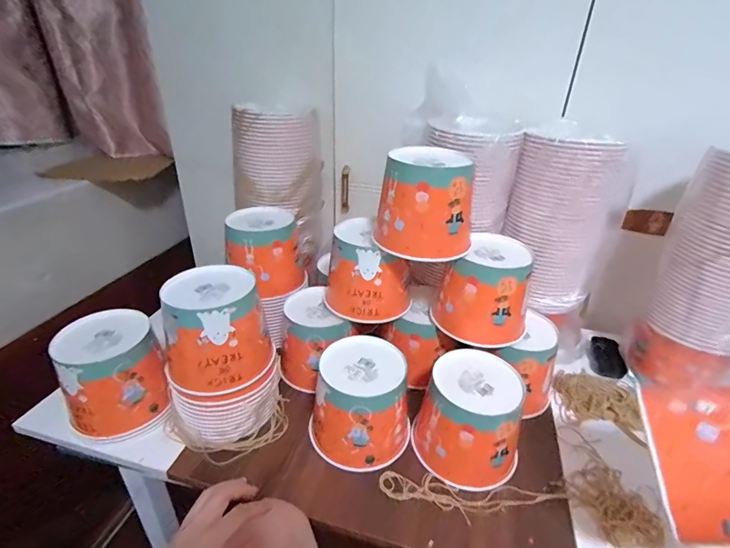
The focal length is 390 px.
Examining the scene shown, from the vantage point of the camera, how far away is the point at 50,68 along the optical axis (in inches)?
47.82

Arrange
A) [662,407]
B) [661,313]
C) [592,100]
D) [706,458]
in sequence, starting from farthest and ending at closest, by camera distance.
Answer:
[592,100], [661,313], [662,407], [706,458]

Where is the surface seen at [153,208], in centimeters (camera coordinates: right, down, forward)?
(-60.2, -18.6, 112.4)

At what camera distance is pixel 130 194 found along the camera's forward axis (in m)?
1.02

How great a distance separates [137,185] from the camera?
40.36 inches

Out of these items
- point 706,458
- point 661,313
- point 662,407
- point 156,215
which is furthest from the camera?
point 156,215

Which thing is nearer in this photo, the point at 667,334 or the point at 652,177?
the point at 667,334

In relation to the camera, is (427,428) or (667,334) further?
(667,334)

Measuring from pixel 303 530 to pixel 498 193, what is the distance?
0.58 m

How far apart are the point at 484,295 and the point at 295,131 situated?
481 millimetres

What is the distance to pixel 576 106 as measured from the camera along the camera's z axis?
0.84m

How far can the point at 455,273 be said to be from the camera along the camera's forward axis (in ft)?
2.03

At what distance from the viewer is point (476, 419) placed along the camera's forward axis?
0.52m

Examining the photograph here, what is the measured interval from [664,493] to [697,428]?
6.7 cm

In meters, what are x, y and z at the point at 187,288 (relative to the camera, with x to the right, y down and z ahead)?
(-0.252, 0.020, 0.562)

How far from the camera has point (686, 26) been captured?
29.11 inches

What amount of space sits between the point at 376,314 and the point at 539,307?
0.29 metres

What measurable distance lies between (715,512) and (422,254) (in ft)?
1.33

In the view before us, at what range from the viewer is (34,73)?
1.20 meters

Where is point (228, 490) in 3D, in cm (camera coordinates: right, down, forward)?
(-14.0, 22.2, 40.4)

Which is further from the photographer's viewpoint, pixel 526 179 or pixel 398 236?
pixel 526 179

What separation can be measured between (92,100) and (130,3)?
0.30 meters

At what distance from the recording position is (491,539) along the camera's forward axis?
52.4 cm
